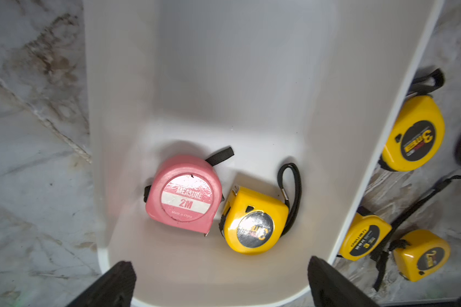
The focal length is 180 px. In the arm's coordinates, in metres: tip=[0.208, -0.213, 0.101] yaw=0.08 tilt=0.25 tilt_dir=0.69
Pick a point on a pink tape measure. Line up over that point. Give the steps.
Pink tape measure: at (183, 196)
Going straight down, the gripper lands at: (205, 204)
Offset right in the picture ≈ -0.017 m
Offset up in the picture ≈ 0.008 m
Picture right, in the arm's axes = (cos(yaw), sin(yaw)) = (cos(0.08), sin(0.08)) = (0.997, 0.080)
Picture up, in the arm's axes = (-sin(yaw), cos(yaw)) = (-0.080, 0.997)
Move = offset right · picture right + offset up · picture up = -0.017 · (0.997, 0.080) + 0.008 · (-0.080, 0.997) = (-0.018, 0.007) m
Target = tip + move = (0.208, -0.213) + (-0.018, 0.007) = (0.190, -0.206) m
Length of the move = √((-0.018)² + 0.007²) = 0.019 m
Already lined up (within 0.02 m)? 0.019 < 0.02, so yes
